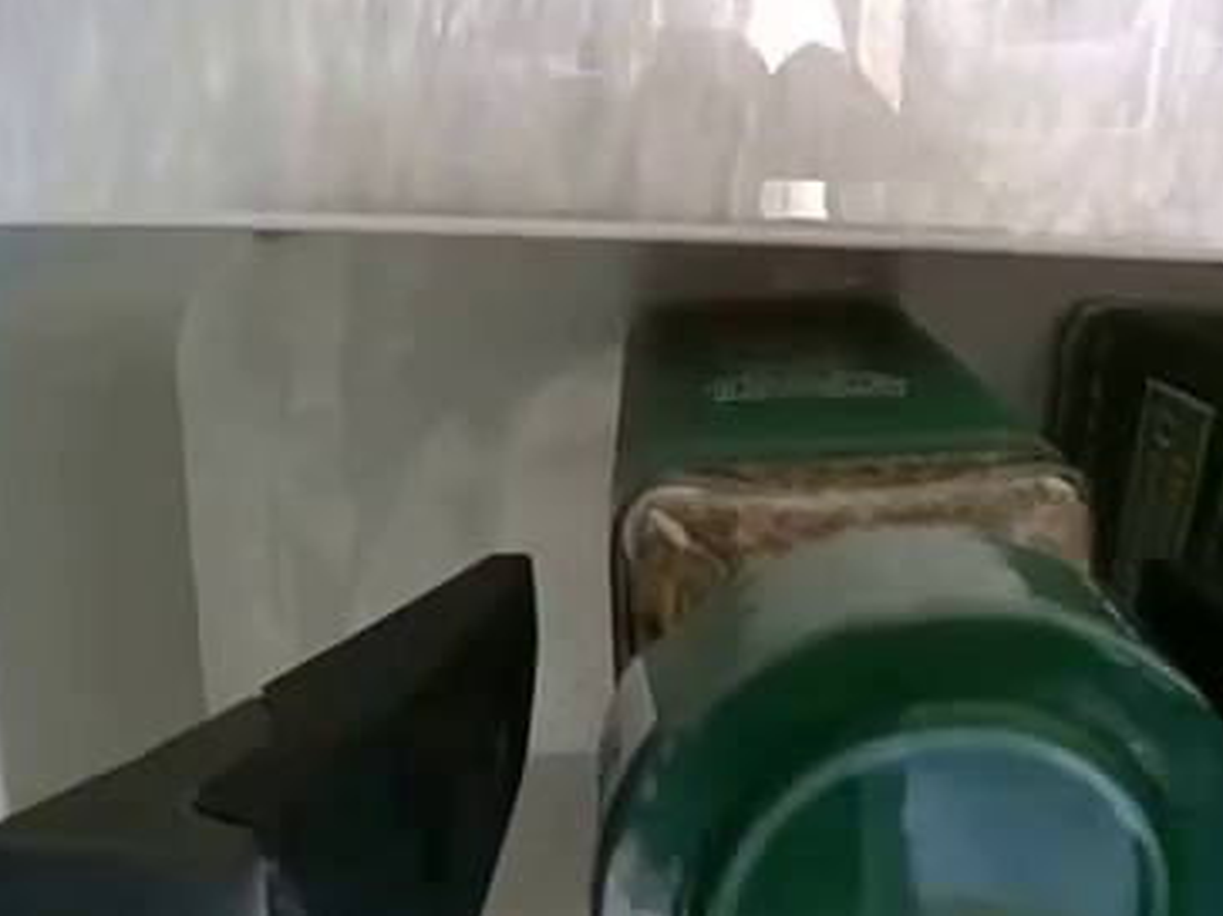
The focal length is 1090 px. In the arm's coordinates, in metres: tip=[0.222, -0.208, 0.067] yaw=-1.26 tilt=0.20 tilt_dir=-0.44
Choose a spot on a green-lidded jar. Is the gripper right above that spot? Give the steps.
Green-lidded jar: at (924, 782)
Spot straight below the gripper: (846, 601)
Offset right in the image ≈ -0.004 m
Offset up in the image ≈ 0.004 m
Image right, in the arm's axes = (cos(yaw), sin(yaw)) = (cos(-1.26), sin(-1.26)) = (0.306, -0.952)
Image up, in the arm's axes = (-sin(yaw), cos(yaw)) = (0.952, 0.306)
Move = offset right × image right + offset up × image up = -0.004 × (0.306, -0.952) + 0.004 × (0.952, 0.306) = (0.003, 0.005) m
New position = tip + move = (0.222, -0.208) + (0.003, 0.005) = (0.225, -0.203) m
Distance to move = √(0.003² + 0.005²) = 0.006 m
Lined up (within 0.02 m)? 0.006 < 0.02, so yes
